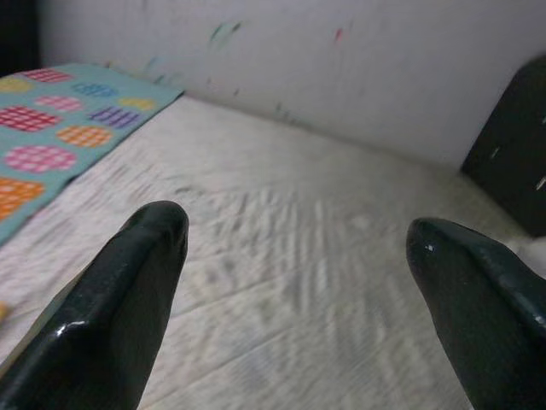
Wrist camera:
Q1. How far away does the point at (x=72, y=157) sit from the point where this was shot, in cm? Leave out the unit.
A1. 75.9

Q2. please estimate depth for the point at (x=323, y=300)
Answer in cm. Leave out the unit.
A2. 59.6

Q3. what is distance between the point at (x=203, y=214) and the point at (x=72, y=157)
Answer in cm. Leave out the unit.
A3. 32.8

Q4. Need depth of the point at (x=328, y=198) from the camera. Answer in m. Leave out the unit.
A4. 0.920

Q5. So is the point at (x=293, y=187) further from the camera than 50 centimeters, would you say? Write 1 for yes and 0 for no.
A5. 1

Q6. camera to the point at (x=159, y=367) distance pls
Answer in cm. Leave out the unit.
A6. 42.4

